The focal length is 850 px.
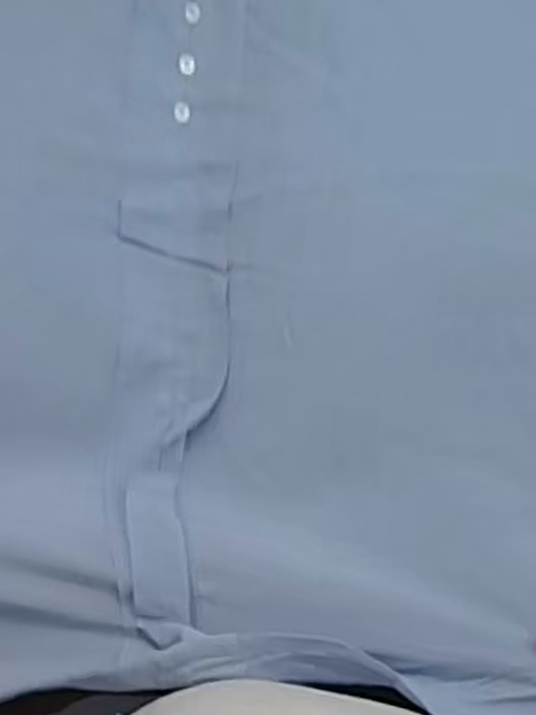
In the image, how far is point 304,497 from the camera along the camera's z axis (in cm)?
54.9

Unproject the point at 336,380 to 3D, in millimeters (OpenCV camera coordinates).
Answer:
(42, 19, 563)

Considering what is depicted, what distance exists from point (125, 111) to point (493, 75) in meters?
0.233

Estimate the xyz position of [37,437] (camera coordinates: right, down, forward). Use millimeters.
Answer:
(-150, 53, 537)

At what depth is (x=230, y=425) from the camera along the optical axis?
56.6 centimetres

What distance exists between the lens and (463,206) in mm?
568

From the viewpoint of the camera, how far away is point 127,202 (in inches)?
23.03

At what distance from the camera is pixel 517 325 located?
559mm

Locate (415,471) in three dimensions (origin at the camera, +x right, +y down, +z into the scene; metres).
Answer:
(0.090, 0.074, 0.540)

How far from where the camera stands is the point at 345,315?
565 mm

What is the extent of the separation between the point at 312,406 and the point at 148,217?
168 mm

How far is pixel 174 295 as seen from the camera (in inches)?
23.24

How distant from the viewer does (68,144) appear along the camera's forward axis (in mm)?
571

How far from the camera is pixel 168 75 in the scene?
61.0 centimetres
